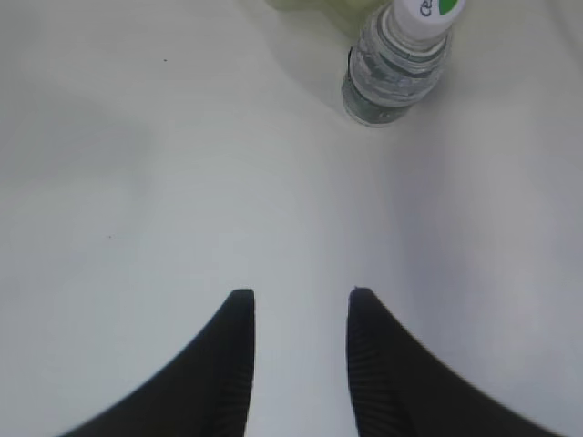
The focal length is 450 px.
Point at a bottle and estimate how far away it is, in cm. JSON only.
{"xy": [397, 59], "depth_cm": 25.5}
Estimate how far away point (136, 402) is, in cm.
6.9
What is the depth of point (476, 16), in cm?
38.8
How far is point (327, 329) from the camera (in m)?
0.39
